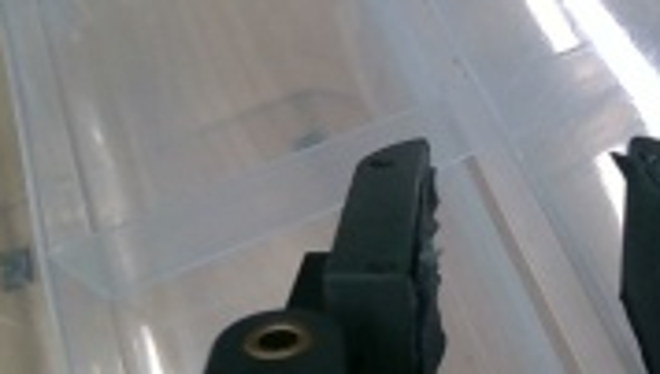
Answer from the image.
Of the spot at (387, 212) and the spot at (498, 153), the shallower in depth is the spot at (387, 212).
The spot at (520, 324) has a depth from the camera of 28 centimetres.
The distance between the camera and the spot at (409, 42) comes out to 34 centimetres.
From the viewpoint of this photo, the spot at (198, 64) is 36 centimetres away.
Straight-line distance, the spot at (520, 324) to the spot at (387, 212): 21 centimetres.
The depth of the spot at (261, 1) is 36 centimetres.
